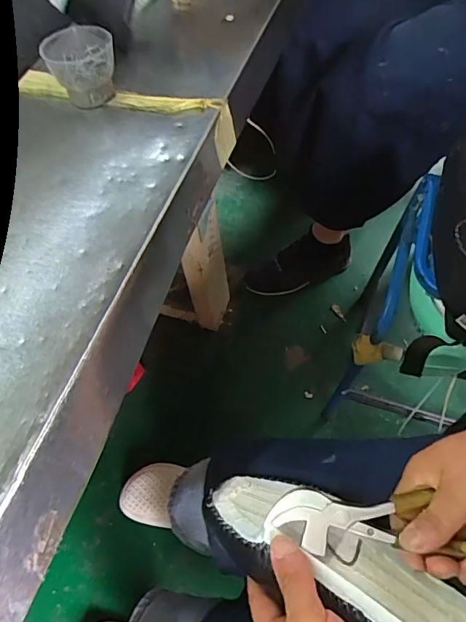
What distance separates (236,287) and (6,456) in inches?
34.71

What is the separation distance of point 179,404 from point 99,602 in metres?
0.390

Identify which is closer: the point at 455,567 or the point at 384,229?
the point at 455,567

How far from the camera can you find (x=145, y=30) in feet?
1.678

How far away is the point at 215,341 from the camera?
1.079 m

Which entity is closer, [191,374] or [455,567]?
[455,567]

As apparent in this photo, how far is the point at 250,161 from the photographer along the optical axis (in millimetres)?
1032

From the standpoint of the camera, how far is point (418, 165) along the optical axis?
3.087ft

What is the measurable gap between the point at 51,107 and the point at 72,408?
0.312m

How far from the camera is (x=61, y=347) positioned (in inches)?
12.49

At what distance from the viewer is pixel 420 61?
0.694 m

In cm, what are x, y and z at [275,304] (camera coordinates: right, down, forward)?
(10.4, -1.5, 113.2)

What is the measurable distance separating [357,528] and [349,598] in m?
0.045

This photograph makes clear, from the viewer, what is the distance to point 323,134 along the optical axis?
883 mm

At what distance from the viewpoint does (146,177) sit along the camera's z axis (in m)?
0.392

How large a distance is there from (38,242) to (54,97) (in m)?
0.188

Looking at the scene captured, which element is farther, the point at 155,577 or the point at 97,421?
the point at 155,577

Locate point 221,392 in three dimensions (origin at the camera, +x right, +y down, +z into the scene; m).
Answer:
(-0.025, 0.180, 1.028)

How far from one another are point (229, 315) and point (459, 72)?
66.2cm

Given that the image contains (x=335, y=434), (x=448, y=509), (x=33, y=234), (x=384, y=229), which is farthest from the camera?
(x=384, y=229)

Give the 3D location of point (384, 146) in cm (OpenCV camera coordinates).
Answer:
(29.0, -31.5, 88.9)

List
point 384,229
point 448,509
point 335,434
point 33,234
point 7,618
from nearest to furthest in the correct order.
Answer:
point 7,618 < point 448,509 < point 33,234 < point 335,434 < point 384,229

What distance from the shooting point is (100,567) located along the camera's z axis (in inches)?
34.30
